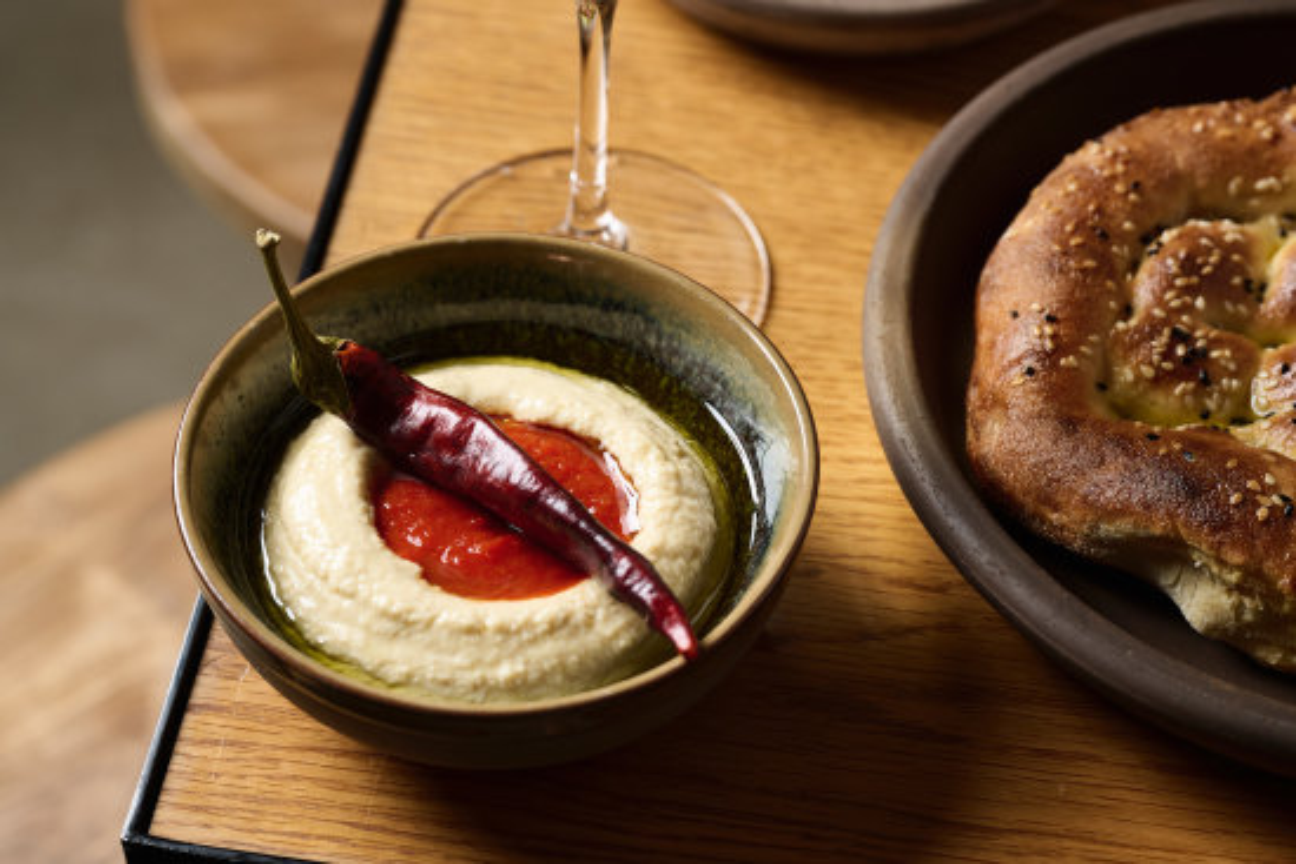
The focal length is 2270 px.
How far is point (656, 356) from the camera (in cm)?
48.0
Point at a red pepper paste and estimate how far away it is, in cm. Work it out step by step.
Location: (491, 542)
Edge pixels: (392, 549), (632, 488)
Size in pixels = √((632 − 392)² + (549 − 488)²) = 248 px
Physical size ≈ 4.8 cm
Depth = focal length × physical size ÷ size in pixels = 2270 × 4.8 ÷ 248 = 43.9 cm
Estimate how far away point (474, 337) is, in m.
0.486
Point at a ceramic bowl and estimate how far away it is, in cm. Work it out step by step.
Location: (514, 321)
Edge pixels: (180, 519), (811, 420)
Size in pixels = √((811 − 180)² + (519 − 420)²) = 639 px
Physical size ≈ 13.0 cm
Depth = focal length × physical size ÷ size in pixels = 2270 × 13.0 ÷ 639 = 46.2 cm
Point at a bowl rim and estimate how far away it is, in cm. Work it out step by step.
Location: (531, 707)
Edge pixels: (177, 514), (818, 467)
Size in pixels = √((818 − 177)² + (514 − 467)²) = 643 px
Physical size ≈ 11.9 cm
Depth = focal length × physical size ÷ size in pixels = 2270 × 11.9 ÷ 643 = 42.0 cm
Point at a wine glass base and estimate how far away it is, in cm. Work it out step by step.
Location: (639, 203)
Edge pixels: (460, 187), (766, 250)
Size in pixels = √((766 − 460)² + (250 − 187)²) = 312 px
Physical size ≈ 7.8 cm
Depth = focal length × physical size ÷ size in pixels = 2270 × 7.8 ÷ 312 = 56.8 cm
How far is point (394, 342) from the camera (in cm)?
48.1
